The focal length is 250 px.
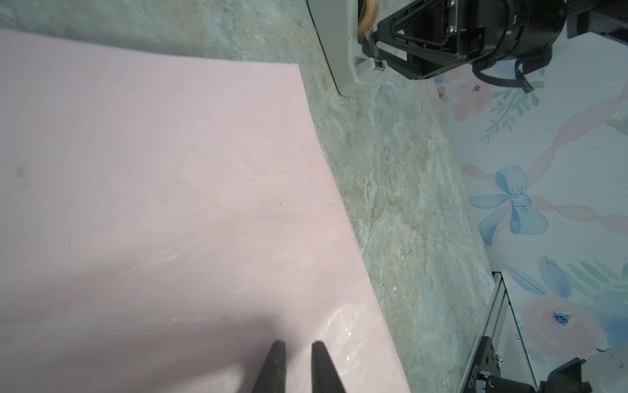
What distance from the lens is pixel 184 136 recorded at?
92 millimetres

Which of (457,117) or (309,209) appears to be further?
(457,117)

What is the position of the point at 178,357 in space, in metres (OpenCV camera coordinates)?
(-0.044, 0.048, 0.075)

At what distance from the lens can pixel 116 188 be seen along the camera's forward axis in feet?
0.244

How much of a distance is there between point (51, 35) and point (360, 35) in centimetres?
26.2

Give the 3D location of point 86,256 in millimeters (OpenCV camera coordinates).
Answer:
(-66, 16, 67)

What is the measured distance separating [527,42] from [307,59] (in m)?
0.238

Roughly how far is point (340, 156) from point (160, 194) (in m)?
0.218

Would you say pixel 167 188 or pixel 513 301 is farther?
pixel 513 301

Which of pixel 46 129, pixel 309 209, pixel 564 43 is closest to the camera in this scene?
pixel 46 129

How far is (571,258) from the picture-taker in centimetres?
52.6

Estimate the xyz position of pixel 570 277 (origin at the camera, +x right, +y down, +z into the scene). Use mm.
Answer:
(526, 156, 532)

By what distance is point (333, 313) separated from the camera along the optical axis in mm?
112

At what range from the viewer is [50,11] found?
0.428 feet

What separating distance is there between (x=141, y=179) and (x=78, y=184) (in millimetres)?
16

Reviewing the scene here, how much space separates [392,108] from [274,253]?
356 millimetres

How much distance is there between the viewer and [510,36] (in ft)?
0.916

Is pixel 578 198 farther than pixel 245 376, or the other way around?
pixel 578 198

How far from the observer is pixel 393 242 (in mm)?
317

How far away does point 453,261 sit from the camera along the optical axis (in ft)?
1.432

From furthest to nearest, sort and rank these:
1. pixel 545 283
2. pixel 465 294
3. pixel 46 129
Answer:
1. pixel 545 283
2. pixel 465 294
3. pixel 46 129

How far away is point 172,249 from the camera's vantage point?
80 millimetres

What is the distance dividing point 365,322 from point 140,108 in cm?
12.9
